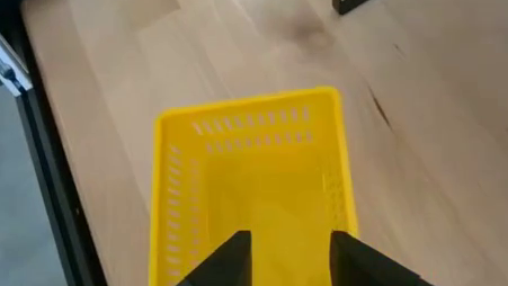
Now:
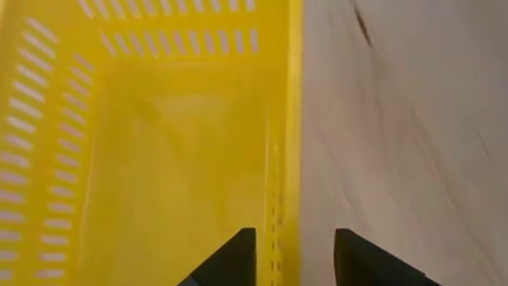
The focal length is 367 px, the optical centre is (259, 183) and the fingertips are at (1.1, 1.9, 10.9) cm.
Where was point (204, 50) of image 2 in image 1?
[273, 143]
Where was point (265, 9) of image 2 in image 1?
[316, 119]
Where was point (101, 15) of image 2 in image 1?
[208, 133]
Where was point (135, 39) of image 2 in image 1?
[228, 143]
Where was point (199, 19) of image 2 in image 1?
[272, 128]
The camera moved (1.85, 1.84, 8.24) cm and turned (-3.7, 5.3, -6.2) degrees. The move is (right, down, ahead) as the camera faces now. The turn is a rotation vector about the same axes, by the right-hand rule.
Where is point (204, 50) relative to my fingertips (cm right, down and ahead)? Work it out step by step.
In image 1: (273, 143)
Lens distortion: small
Without the rotation = (273, 143) rotated by (3.7, -5.3, 6.2) degrees = (245, 119)
Parallax in y = 119 - 50 = 69 px
Pixels from centre = 119 - 183 = -64 px
Depth = (focal length * move down - pixels from centre * move ahead) / parallax = (367 * 1.84 - (-64) * 8.24) / 69 = (675.28 - (-527.36)) / 69 = 1202.64 / 69 = 17.4 cm
Right of the camera = (x - centre x) * depth / focal length = (204 - 259) * 17.4 / 367 = -2.6 cm
Down from the camera = (y - centre y) * depth / focal length = (50 - 183) * 17.4 / 367 = -6.3 cm
Offset = (right, down, depth) - fingertips = (-2.6, -6.3, 17.4) - (1.1, 1.9, 10.9) = (-3.7, -8.2, 6.5) cm
Between the fingers? no
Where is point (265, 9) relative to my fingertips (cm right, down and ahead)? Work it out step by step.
In image 1: (316, 119)
Lens distortion: small
Without the rotation = (316, 119) rotated by (3.7, -5.3, 6.2) degrees = (290, 100)
Parallax in y = 100 - 9 = 91 px
Pixels from centre = 100 - 183 = -83 px
Depth = (focal length * move down - pixels from centre * move ahead) / parallax = (367 * 1.84 - (-83) * 8.24) / 91 = (675.28 - (-683.92)) / 91 = 1359.2 / 91 = 14.9 cm
Right of the camera = (x - centre x) * depth / focal length = (265 - 259) * 14.9 / 367 = 0.2 cm
Down from the camera = (y - centre y) * depth / focal length = (9 - 183) * 14.9 / 367 = -7.1 cm
Offset = (right, down, depth) - fingertips = (0.2, -7.1, 14.9) - (1.1, 1.9, 10.9) = (-0.9, -9.0, 4.0) cm
Between the fingers? no
